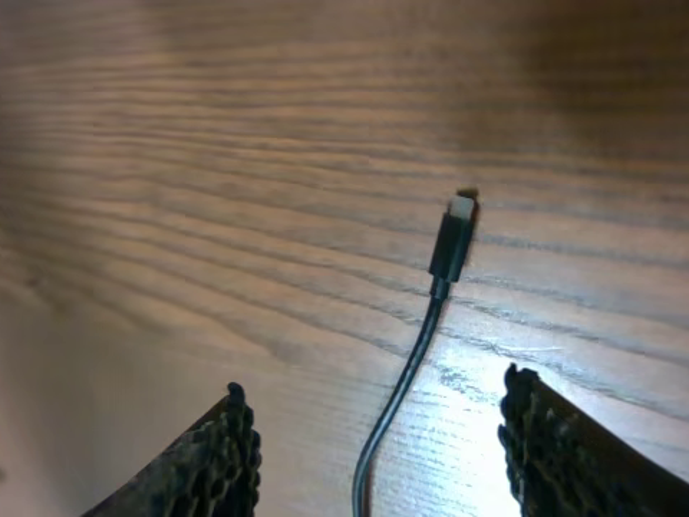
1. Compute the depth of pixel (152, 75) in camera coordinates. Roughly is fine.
It's about 21cm away.
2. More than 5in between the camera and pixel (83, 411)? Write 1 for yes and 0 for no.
1
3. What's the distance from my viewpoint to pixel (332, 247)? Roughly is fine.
Around 19cm.
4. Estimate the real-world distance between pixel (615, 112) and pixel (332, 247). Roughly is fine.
approx 11cm
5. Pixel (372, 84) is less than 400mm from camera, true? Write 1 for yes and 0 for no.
1
